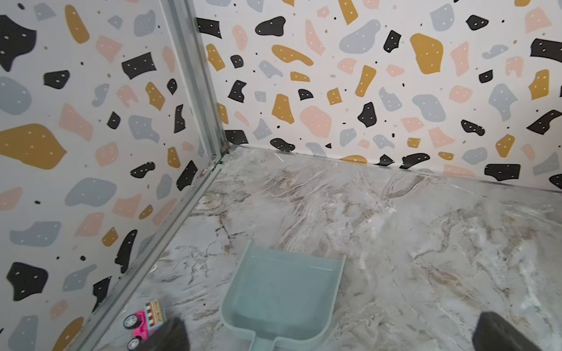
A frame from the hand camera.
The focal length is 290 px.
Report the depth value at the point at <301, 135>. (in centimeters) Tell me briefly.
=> The point at <301, 135> sits 54.8 centimeters from the camera.
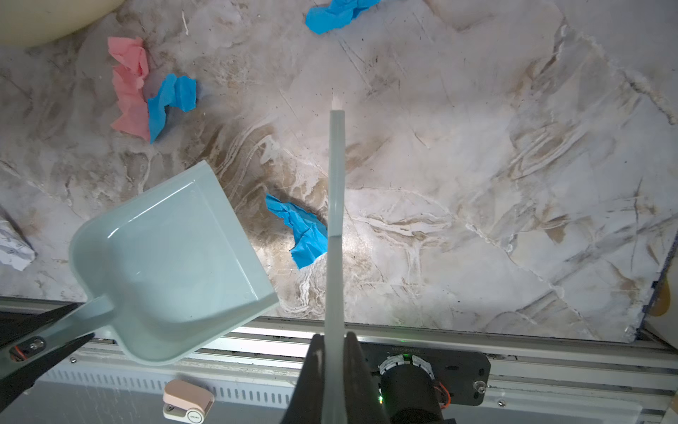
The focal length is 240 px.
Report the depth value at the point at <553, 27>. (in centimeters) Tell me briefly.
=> The point at <553, 27> sits 20.3 centimeters from the camera.
